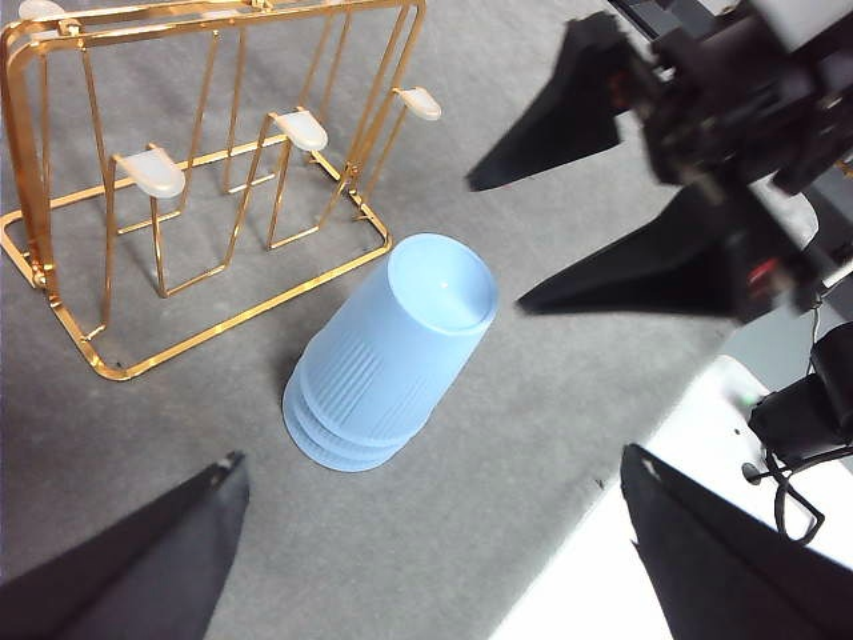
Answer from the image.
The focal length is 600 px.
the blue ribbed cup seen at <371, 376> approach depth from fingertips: 6.4 inches
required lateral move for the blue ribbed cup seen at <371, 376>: left
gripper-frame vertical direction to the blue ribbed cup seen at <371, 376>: down
